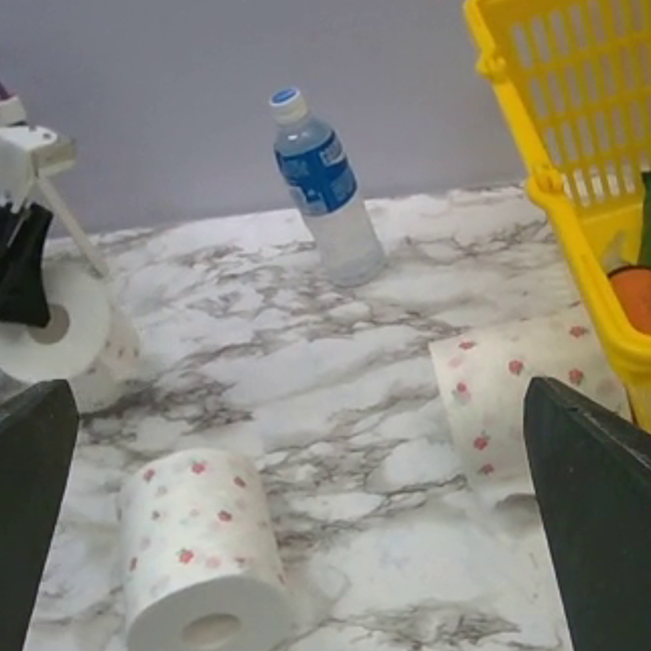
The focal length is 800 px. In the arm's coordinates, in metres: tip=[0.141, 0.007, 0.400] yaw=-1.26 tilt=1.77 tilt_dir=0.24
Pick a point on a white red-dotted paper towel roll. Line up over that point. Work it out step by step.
White red-dotted paper towel roll: at (209, 609)
Spot straight below the gripper: below the image
Gap right in the image ≈ -0.180 m
Gap up in the image ≈ 0.169 m
Image right, in the arm's axes = (cos(yaw), sin(yaw)) = (cos(-1.26), sin(-1.26)) = (0.306, -0.952)
Image up, in the arm's axes = (-sin(yaw), cos(yaw)) = (0.952, 0.306)
Move = gap right * image right + gap up * image up = -0.180 * (0.306, -0.952) + 0.169 * (0.952, 0.306) = (0.106, 0.223) m
New position = tip + move = (0.141, 0.007) + (0.106, 0.223) = (0.247, 0.230) m
Length of the move = sqrt(0.106^2 + 0.223^2) = 0.247 m
Lined up already (within 0.02 m)? 0.247 >= 0.02, so no
